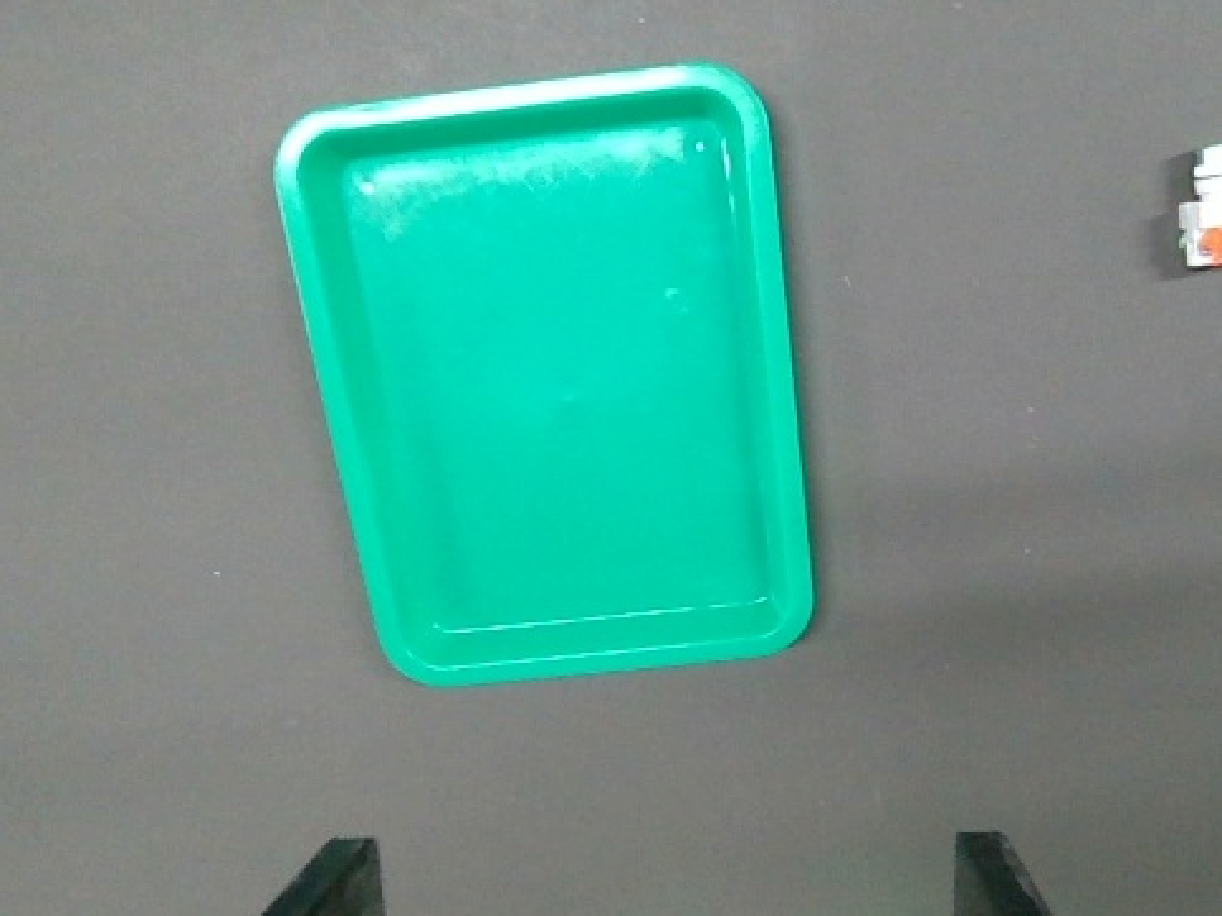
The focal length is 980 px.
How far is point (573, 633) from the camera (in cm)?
60.9
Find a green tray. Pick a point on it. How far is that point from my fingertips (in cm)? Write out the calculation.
Where the fingertips would meet: pixel (672, 900), depth ≈ 16.4 cm
Green tray: pixel (550, 365), depth ≈ 57.1 cm
Ahead = object depth − fingertip depth = 57.1 − 16.4 = 40.7 cm
Right of the fingertips ≈ -9.6 cm
Down from the fingertips ≈ -15.8 cm
Total distance = √(ahead² + right² + down²) = √(40.7² + (-9.6)² + (-15.8)²) = 44.7 cm
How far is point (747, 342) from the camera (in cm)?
56.5
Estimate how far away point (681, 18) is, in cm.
51.9
